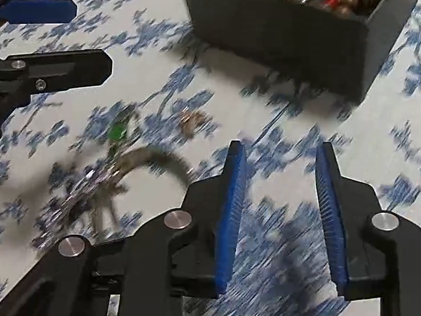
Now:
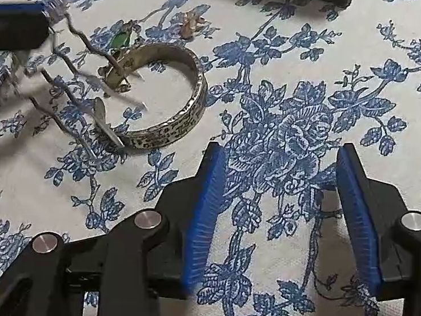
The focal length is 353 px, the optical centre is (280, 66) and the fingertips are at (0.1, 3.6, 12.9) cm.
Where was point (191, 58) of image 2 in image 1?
[189, 167]
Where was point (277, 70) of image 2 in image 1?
[280, 186]
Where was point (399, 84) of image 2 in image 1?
[407, 207]
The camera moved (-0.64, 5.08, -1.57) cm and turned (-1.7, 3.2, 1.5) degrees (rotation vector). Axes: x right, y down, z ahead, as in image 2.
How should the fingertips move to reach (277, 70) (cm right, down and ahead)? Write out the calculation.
In image 1: (280, 186)
Lens distortion: small
Without the rotation = (280, 186) rotated by (1.7, -3.2, -1.5) degrees = (263, 175)
Disparity in y = 175 - 70 = 105 px
Pixels from centre = 175 - 66 = 109 px
Depth = (focal length × move down - pixels from centre × move ahead) / disparity = (353 × 5.08 - 109 × (-1.57)) / 105 = (1793.24 - (-171.13)) / 105 = 1964.37 / 105 = 18.7 cm
Right of the camera = (x - centre x) × depth / focal length = (277 - 280) × 18.7 / 353 = -0.2 cm
Down from the camera = (y - centre y) × depth / focal length = (70 - 66) × 18.7 / 353 = 0.2 cm
From the fingertips = (right, down, depth) - fingertips = (-0.2, 0.2, 18.7) - (0.1, 3.6, 12.9) = (-0.3, -3.4, 5.8) cm
Between the fingers? no
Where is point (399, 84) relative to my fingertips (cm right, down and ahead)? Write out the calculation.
In image 1: (407, 207)
Lens distortion: too large to triangulate
Estimated depth ≈ 16.7 cm
Right of the camera ≈ 5.8 cm
Down from the camera ≈ 0.9 cm
From the fingertips = (right, down, depth) - fingertips = (5.8, 0.9, 16.7) - (0.1, 3.6, 12.9) = (5.7, -2.7, 3.8) cm
Between the fingers? no
